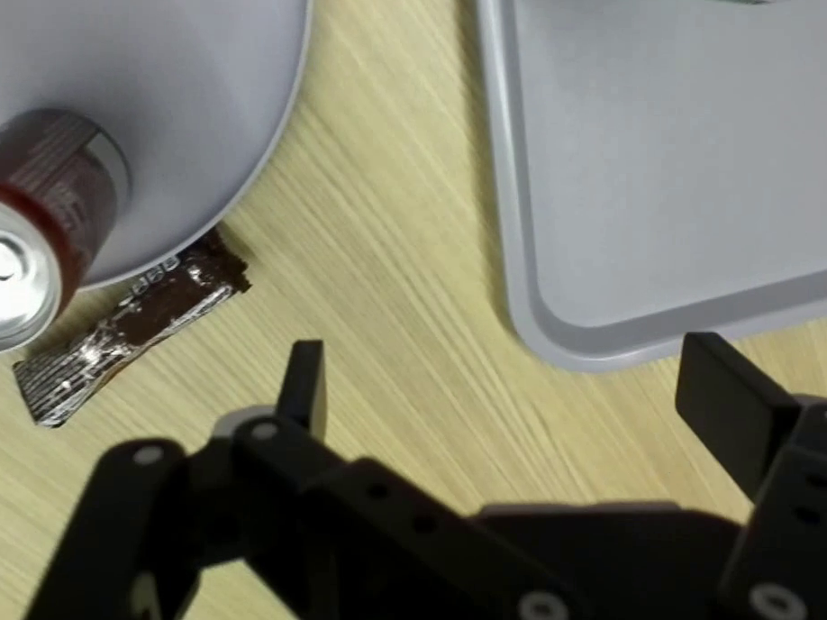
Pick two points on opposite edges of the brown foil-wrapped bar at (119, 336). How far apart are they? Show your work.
Real span ≈ 12.3 cm
Edge pixels: (26, 403), (235, 255)
Apparent span = √((235 - 26)² + (403 - 255)²) = 256 px
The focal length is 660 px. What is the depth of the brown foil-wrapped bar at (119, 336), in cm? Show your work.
Depth = focal length × real span / apparent span = 660 × 12.3 / 256 = 31.7 cm
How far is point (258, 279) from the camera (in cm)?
32.3
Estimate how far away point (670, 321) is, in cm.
36.5
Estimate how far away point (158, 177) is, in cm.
28.8
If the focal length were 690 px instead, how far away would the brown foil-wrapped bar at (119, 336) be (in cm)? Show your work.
Depth = focal length × real span / apparent span = 690 × 12.3 / 256 = 33.2 cm
